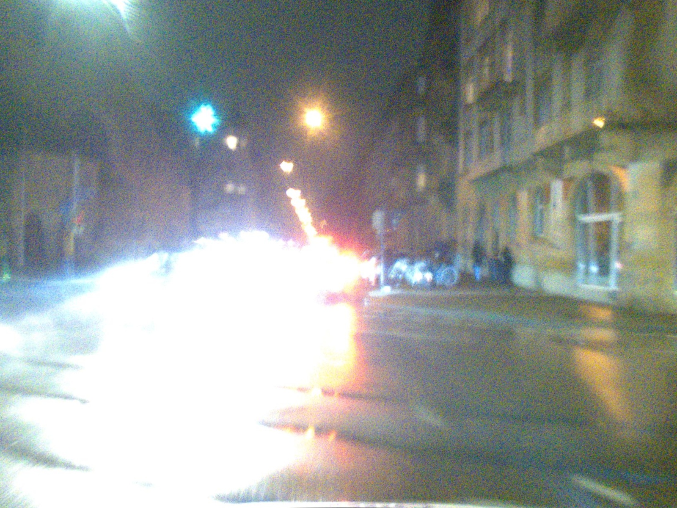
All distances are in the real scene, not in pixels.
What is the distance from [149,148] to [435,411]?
61213 millimetres

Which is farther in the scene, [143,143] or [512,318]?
[143,143]

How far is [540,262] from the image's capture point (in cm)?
2579

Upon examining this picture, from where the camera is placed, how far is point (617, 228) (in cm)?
1967

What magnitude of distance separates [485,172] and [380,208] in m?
6.46

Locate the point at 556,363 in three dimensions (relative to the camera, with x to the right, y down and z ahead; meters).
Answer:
(3.05, 1.47, 9.57)

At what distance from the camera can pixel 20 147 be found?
4179 centimetres

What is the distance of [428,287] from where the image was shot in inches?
1128

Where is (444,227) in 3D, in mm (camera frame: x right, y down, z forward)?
(6966, -1643, 44584)

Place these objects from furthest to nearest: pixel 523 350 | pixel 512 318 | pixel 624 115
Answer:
1. pixel 624 115
2. pixel 512 318
3. pixel 523 350

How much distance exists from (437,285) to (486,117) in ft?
33.0

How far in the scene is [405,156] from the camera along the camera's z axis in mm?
60357

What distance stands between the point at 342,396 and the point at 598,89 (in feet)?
57.3

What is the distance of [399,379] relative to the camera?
8.00 meters

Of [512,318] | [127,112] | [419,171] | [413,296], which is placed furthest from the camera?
[127,112]

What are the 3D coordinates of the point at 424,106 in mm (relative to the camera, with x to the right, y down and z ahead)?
(6565, -10805, 52277)

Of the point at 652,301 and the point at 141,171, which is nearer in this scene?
the point at 652,301

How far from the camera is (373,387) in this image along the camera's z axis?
7434 millimetres

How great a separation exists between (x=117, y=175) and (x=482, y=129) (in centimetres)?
3631

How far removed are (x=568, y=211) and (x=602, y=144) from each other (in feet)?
10.8

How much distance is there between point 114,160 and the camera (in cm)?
5992

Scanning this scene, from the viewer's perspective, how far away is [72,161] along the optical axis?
149 ft

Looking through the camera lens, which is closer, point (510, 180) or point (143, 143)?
point (510, 180)
